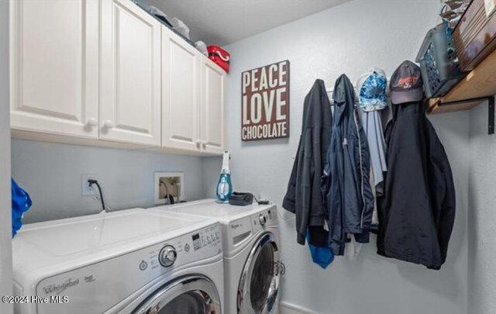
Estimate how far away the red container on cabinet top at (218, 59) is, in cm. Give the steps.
Edge pixels: (206, 47), (229, 65)
Actual span ≈ 24.8 cm
Span in the image = √((229 - 206)² + (65 - 47)²) = 29 px
Focal length ≈ 220 px
Distance = focal length × actual span / span in the image = 220 × 24.8 / 29 = 188.1 cm
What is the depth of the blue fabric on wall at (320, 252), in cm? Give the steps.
Edge pixels: (306, 239), (333, 259)
Actual span ≈ 21.7 cm
Span in the image = √((333 - 306)² + (259 - 239)²) = 34 px
Distance = focal length × actual span / span in the image = 220 × 21.7 / 34 = 140.4 cm
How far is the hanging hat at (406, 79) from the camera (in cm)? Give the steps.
Edge pixels: (406, 60), (406, 103)
Actual span ≈ 23.4 cm
Span in the image = 103 - 60 = 43 px
Distance = focal length × actual span / span in the image = 220 × 23.4 / 43 = 119.7 cm
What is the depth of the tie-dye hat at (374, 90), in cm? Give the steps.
Edge pixels: (373, 68), (373, 111)
Actual span ≈ 25.2 cm
Span in the image = 111 - 68 = 43 px
Distance = focal length × actual span / span in the image = 220 × 25.2 / 43 = 128.9 cm
